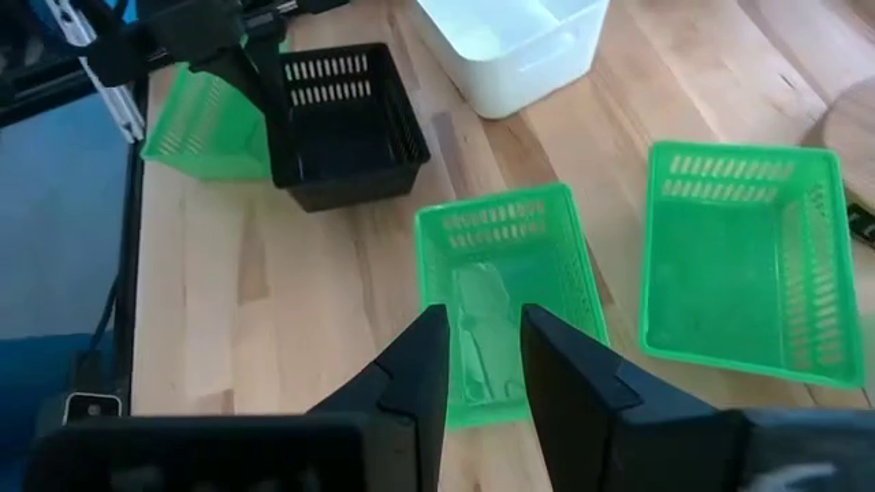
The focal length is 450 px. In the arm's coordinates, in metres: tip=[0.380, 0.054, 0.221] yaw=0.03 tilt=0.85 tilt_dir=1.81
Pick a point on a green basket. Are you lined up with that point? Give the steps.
Green basket: pixel (748, 302)
Spot straight below the gripper: (533, 419)
Gap right in the picture ≈ 0.156 m
Gap up in the picture ≈ 0.075 m
Picture right, in the arm's axes = (cos(yaw), sin(yaw)) = (cos(0.03), sin(0.03)) = (1.000, 0.030)
Picture up, in the arm's axes = (-sin(yaw), cos(yaw)) = (-0.030, 1.000)
Move = gap right × picture right + gap up × picture up = 0.156 × (1.000, 0.030) + 0.075 × (-0.030, 1.000) = (0.154, 0.080) m
Goal = tip + move = (0.380, 0.054) + (0.154, 0.080) = (0.534, 0.134) m
Distance to move = √(0.154² + 0.080²) = 0.174 m
Lined up (within 0.02 m)? 0.174 ≥ 0.02, so no
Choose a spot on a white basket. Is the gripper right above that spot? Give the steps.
White basket: pixel (506, 75)
Spot straight below the gripper: (533, 419)
Gap right in the picture ≈ 0.003 m
Gap up in the picture ≈ 0.259 m
Picture right, in the arm's axes = (cos(yaw), sin(yaw)) = (cos(0.03), sin(0.03)) = (1.000, 0.030)
Picture up, in the arm's axes = (-sin(yaw), cos(yaw)) = (-0.030, 1.000)
Move = gap right × picture right + gap up × picture up = 0.003 × (1.000, 0.030) + 0.259 × (-0.030, 1.000) = (-0.005, 0.259) m
Goal = tip + move = (0.380, 0.054) + (-0.005, 0.259) = (0.375, 0.313) m
Distance to move = √((-0.005)² + 0.259²) = 0.259 m
Lined up (within 0.02 m)? 0.259 ≥ 0.02, so no
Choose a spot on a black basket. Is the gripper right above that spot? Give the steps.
Black basket: pixel (360, 149)
Spot straight below the gripper: (533, 419)
Gap right in the picture ≈ -0.137 m
Gap up in the picture ≈ 0.233 m
Picture right, in the arm's axes = (cos(yaw), sin(yaw)) = (cos(0.03), sin(0.03)) = (1.000, 0.030)
Picture up, in the arm's axes = (-sin(yaw), cos(yaw)) = (-0.030, 1.000)
Move = gap right × picture right + gap up × picture up = -0.137 × (1.000, 0.030) + 0.233 × (-0.030, 1.000) = (-0.144, 0.229) m
Goal = tip + move = (0.380, 0.054) + (-0.144, 0.229) = (0.236, 0.283) m
Distance to move = √((-0.144)² + 0.229²) = 0.271 m
Lined up (within 0.02 m)? 0.271 ≥ 0.02, so no
